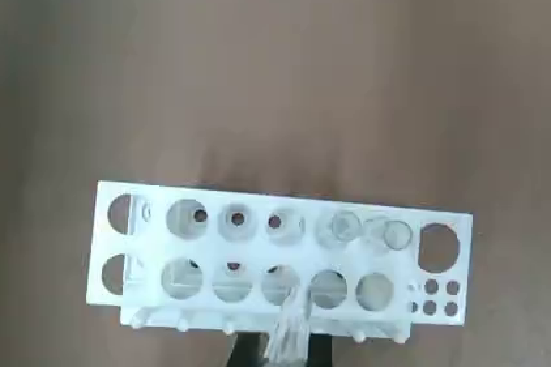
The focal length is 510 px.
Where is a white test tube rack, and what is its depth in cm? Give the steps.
Position in the image: (259, 248)
Edges: (91, 251), (467, 283)
Span in pixels = √((467 − 91)² + (283 − 251)²) = 377 px
Real span ≈ 22.2 cm
Distance = focal length × real span / span in pixels = 510 × 22.2 / 377 = 30.0 cm
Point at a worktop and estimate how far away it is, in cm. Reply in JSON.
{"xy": [519, 35], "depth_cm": 41.8}
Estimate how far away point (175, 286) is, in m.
0.292
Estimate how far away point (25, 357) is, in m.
0.358
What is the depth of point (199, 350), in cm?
37.6
